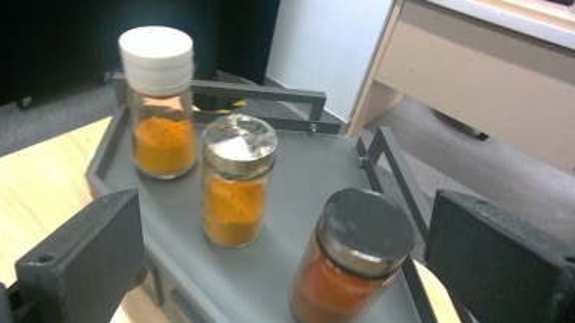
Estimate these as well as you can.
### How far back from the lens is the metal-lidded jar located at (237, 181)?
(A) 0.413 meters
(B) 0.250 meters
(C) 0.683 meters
B

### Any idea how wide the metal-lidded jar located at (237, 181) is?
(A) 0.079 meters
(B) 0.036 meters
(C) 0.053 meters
C

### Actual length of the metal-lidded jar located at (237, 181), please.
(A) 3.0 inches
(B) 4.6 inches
B

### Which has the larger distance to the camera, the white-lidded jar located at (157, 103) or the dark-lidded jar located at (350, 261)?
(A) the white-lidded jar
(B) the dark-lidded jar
A

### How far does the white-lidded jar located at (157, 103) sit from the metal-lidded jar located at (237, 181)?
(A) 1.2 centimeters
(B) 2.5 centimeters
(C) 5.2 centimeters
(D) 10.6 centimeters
D

